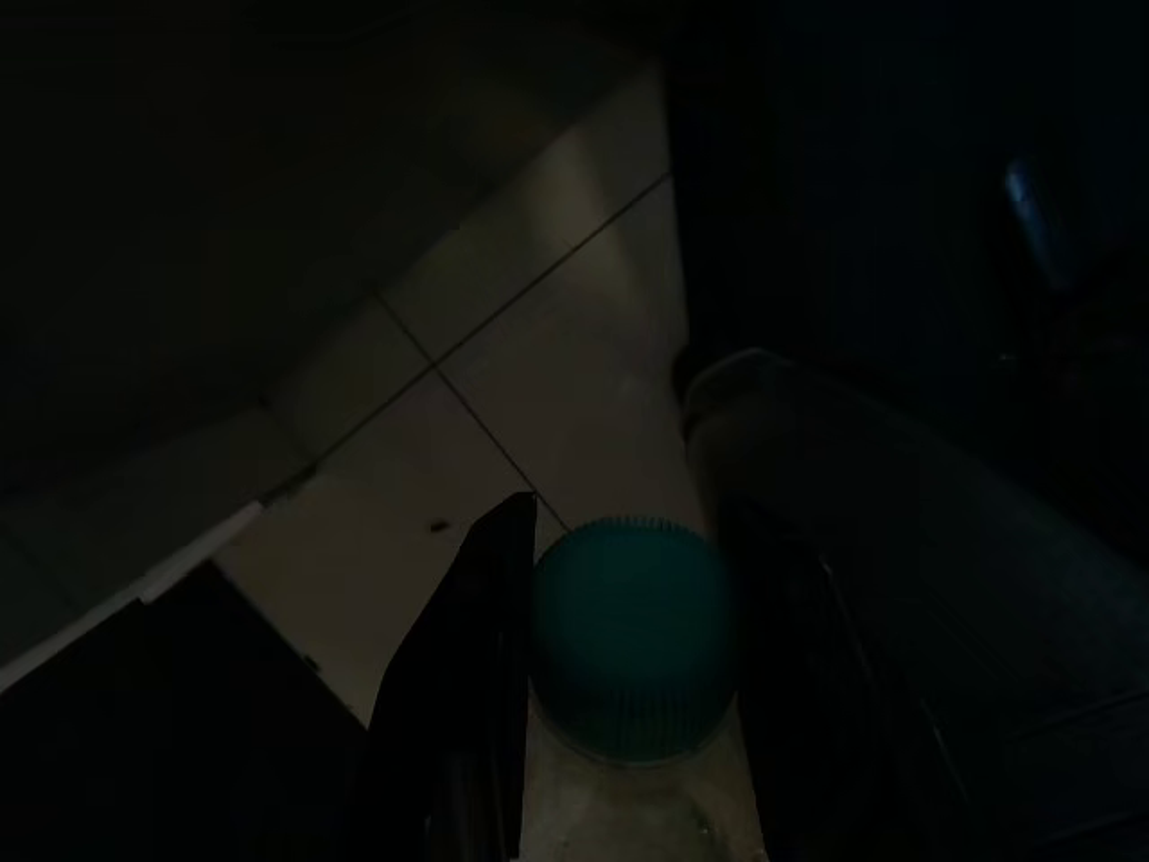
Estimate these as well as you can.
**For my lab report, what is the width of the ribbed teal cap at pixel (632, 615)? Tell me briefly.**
Something like 0.025m.

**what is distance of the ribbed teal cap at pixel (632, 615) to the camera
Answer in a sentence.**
The camera is 0.088m from the ribbed teal cap at pixel (632, 615).

